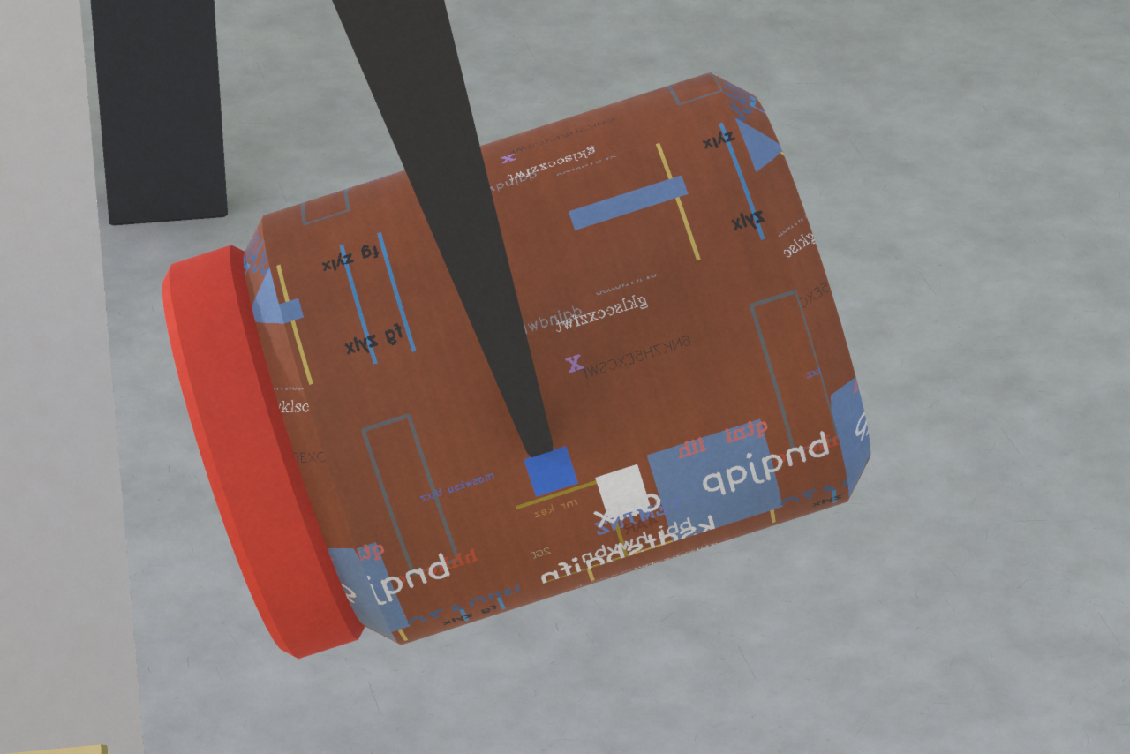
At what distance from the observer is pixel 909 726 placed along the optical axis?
8.478 ft

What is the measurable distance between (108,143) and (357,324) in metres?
2.759

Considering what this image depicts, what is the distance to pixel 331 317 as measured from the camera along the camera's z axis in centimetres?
55.8

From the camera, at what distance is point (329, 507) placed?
0.558m

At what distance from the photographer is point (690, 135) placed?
0.566m

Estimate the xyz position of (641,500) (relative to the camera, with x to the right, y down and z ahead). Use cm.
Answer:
(1.3, 2.1, 56.5)

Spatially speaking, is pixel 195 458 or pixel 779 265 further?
pixel 195 458

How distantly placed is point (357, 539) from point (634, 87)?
305.9cm

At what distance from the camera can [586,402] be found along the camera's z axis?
0.555 m

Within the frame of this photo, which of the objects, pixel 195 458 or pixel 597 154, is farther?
pixel 195 458

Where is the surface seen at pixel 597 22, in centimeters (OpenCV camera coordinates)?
(3.6, -39.7, 374.8)

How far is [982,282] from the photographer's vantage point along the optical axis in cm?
321.0

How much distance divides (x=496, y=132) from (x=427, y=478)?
2960mm

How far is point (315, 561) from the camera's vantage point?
56.3 centimetres

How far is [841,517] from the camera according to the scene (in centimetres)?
284.6

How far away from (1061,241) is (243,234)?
80.5 cm

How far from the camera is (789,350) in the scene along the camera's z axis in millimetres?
556

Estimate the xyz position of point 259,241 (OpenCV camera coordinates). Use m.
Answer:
(-0.052, -0.023, 0.576)

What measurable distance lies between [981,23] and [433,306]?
3242 millimetres

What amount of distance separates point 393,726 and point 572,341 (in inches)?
81.01
